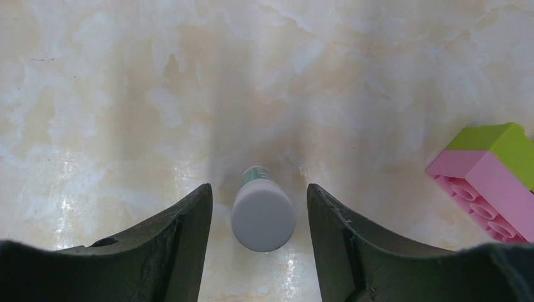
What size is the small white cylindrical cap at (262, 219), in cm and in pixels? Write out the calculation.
Physical size: about 2.1 cm
Endpoints: (252, 250), (275, 183)
Size in pixels = sqrt((275 - 252)^2 + (250 - 183)^2) = 71 px
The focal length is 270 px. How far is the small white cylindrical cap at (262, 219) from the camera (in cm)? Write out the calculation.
Depth = focal length * physical size / size in pixels = 270 * 2.1 / 71 = 8.0 cm
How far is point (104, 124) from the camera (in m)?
0.156
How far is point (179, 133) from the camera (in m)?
0.159
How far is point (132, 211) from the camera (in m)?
0.159
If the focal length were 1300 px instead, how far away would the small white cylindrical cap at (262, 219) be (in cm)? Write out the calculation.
Depth = focal length * physical size / size in pixels = 1300 * 2.1 / 71 = 38.5 cm
